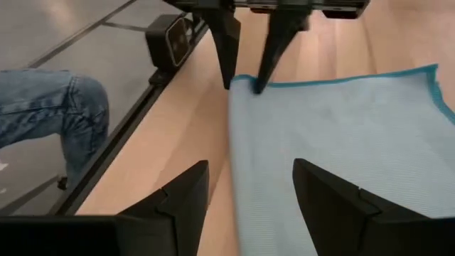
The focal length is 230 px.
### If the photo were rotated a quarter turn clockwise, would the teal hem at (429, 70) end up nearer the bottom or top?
bottom

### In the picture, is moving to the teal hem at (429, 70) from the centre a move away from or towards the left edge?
away from

